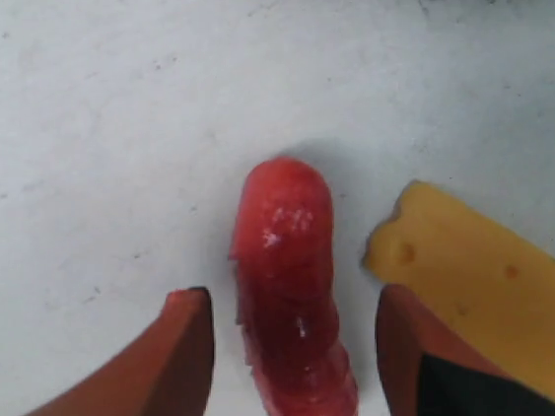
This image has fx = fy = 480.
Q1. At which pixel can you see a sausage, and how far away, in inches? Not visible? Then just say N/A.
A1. (x=287, y=277), 5 inches

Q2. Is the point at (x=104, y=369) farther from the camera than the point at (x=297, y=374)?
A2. no

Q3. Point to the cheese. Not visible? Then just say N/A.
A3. (x=494, y=291)

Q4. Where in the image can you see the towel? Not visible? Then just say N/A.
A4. N/A

